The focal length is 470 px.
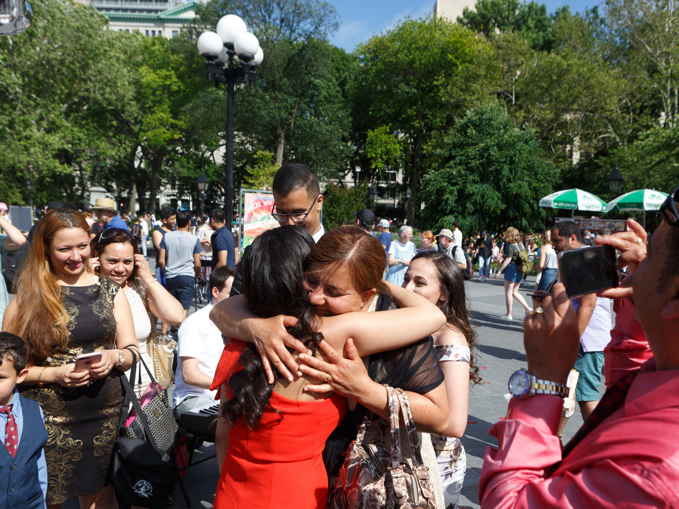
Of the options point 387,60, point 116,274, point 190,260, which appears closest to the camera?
point 116,274

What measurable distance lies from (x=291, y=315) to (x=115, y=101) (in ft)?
96.8

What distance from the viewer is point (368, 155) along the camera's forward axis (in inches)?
1455

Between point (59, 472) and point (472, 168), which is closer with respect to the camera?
point (59, 472)

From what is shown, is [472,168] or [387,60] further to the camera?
[387,60]

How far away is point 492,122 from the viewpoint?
26.3m

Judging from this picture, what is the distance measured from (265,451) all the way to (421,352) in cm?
61

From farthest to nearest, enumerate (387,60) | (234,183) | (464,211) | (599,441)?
(234,183)
(387,60)
(464,211)
(599,441)

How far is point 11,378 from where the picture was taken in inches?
90.0

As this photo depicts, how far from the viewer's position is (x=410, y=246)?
908cm

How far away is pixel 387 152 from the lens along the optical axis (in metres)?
36.7

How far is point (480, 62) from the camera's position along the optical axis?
2961cm

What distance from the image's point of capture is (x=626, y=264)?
5.25 feet

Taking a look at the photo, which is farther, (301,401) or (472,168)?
(472,168)

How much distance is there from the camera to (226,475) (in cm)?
165

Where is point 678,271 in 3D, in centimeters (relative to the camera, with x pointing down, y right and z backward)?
(3, 64, -89)

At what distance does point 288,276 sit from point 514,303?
11.3m

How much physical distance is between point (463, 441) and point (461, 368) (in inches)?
95.6

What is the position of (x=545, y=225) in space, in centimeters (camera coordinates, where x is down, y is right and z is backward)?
(-166, 1190, -2723)

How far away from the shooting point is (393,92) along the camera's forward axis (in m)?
35.7

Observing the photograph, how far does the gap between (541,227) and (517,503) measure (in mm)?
29113

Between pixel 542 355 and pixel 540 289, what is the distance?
7.54m

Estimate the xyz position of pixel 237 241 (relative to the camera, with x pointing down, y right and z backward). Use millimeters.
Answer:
(-383, -2961, -13814)
